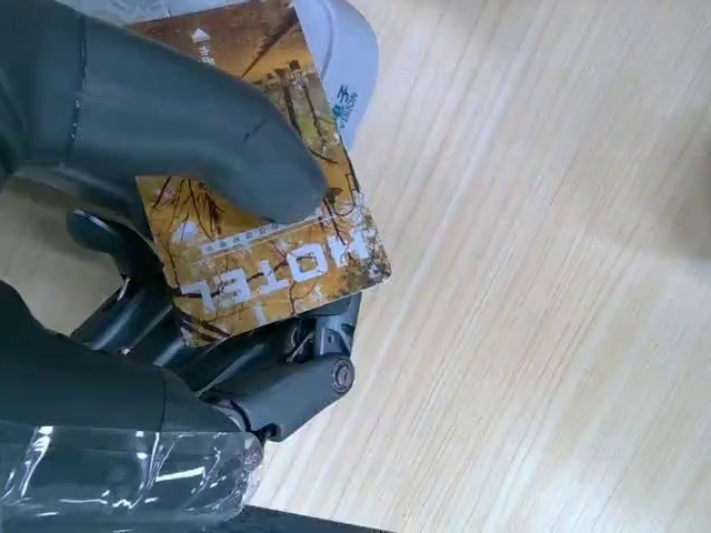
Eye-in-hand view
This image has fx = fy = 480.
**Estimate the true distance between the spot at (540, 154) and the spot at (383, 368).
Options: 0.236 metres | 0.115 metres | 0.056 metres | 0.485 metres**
0.115 metres

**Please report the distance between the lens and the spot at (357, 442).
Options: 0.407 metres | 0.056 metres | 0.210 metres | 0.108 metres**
0.210 metres

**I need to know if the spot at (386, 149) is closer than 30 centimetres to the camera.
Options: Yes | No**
Yes

